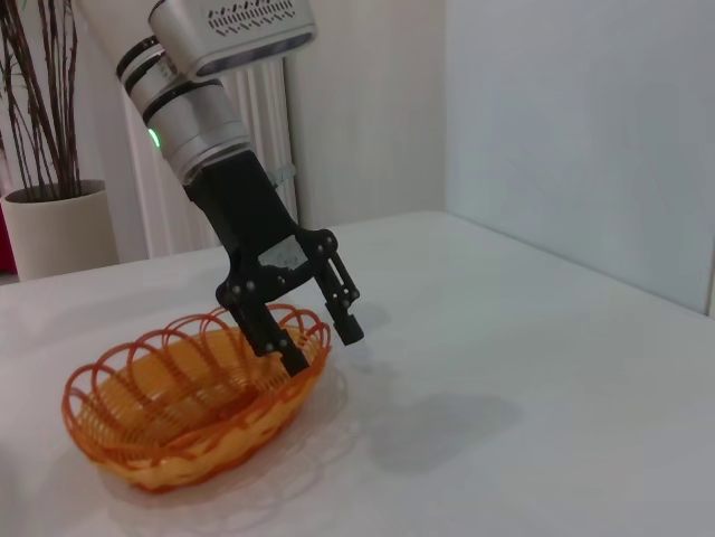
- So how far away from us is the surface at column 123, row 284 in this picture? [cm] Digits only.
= 68.7
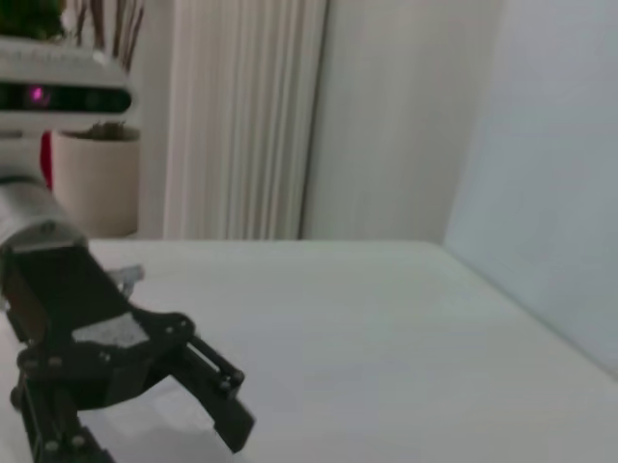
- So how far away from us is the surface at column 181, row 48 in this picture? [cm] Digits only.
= 146.5
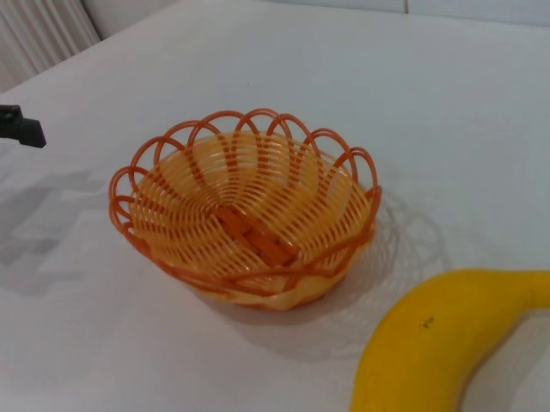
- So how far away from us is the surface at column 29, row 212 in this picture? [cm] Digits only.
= 42.5
